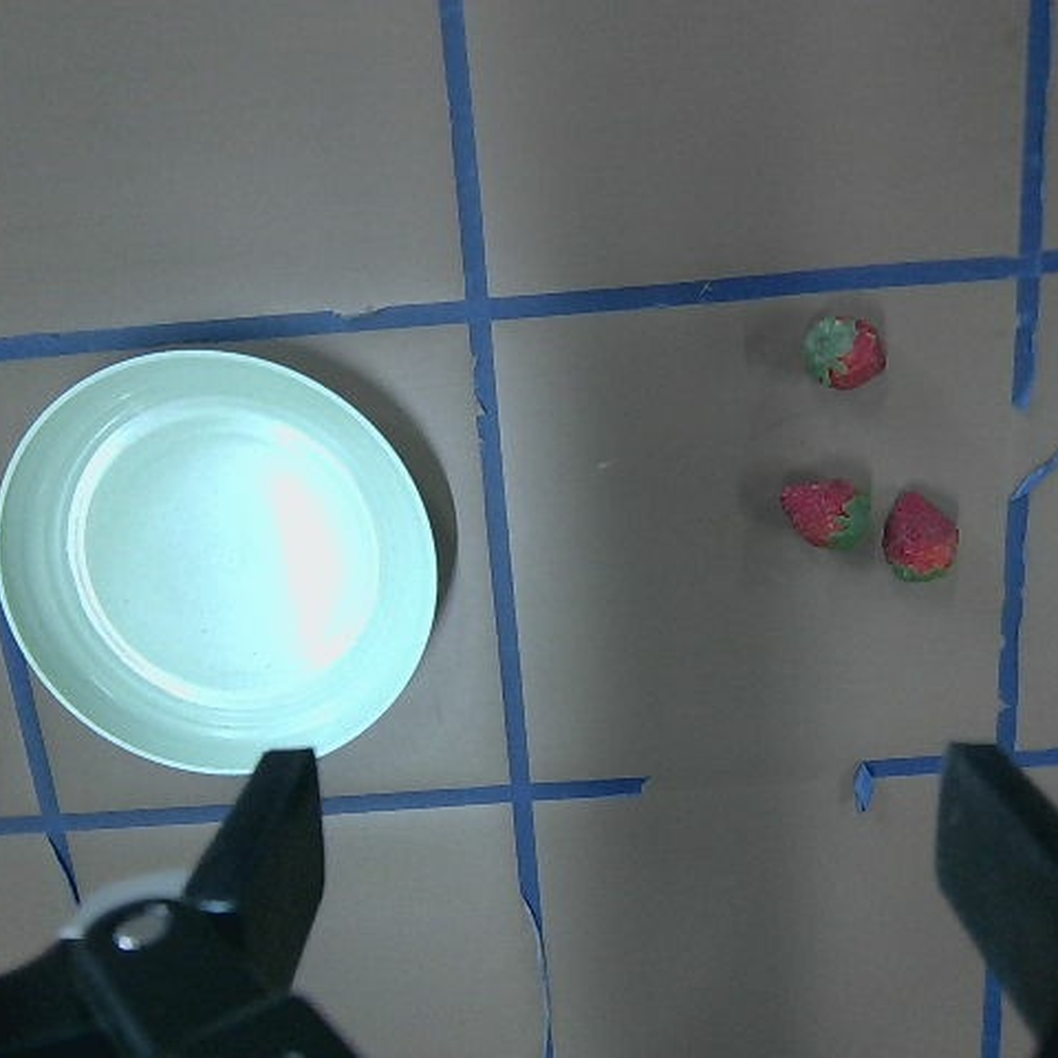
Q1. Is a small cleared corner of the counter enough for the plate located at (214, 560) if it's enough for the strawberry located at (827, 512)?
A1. no

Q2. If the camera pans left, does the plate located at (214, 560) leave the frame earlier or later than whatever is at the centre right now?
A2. later

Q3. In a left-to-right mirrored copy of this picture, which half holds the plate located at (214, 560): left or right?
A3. right

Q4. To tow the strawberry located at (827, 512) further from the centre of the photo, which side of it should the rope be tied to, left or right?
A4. right

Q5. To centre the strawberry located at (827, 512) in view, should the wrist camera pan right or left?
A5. right

